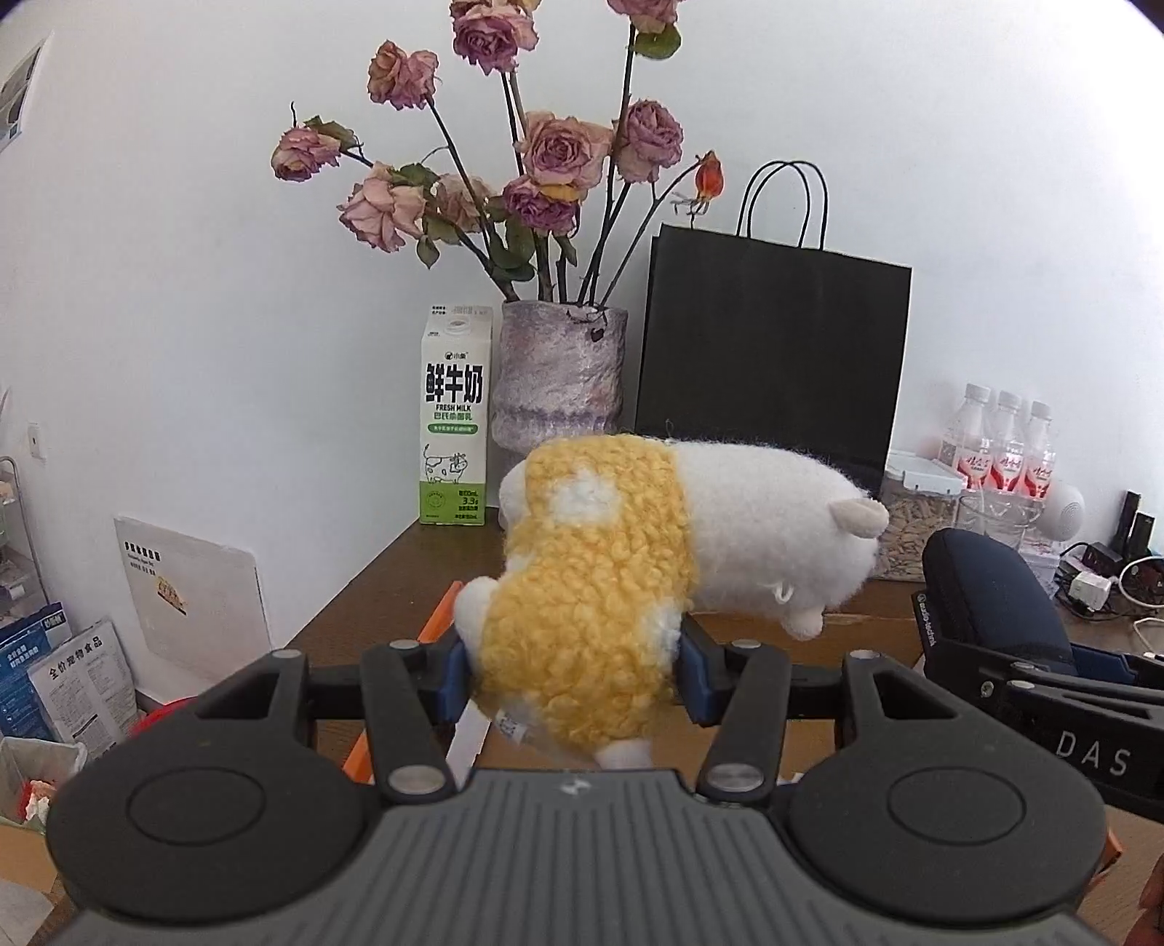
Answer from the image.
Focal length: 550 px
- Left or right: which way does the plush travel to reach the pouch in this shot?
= right
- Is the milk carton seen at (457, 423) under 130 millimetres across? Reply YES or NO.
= YES
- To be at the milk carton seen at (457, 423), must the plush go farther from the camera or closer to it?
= farther
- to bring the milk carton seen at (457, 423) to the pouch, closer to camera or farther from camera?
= closer
